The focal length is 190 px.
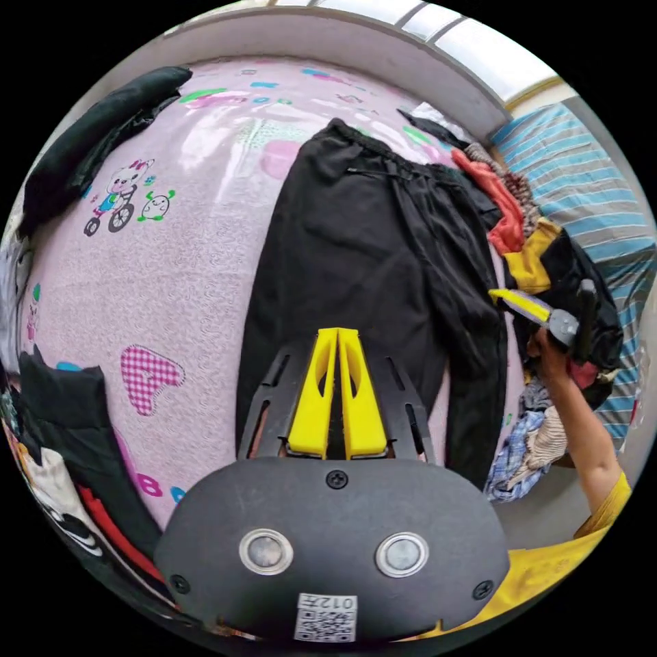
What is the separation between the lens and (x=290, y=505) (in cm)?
3.9

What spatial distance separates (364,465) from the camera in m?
0.050
